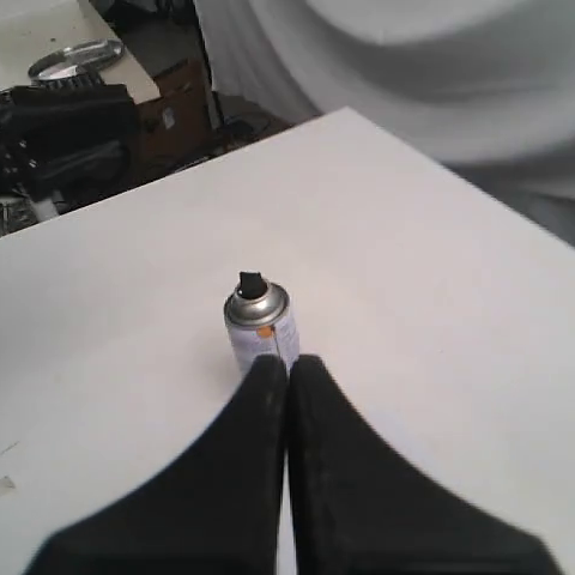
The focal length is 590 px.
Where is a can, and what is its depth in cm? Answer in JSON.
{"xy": [260, 322], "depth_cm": 49.9}
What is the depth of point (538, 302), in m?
0.64
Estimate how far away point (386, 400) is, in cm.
57.7
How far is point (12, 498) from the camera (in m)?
0.56
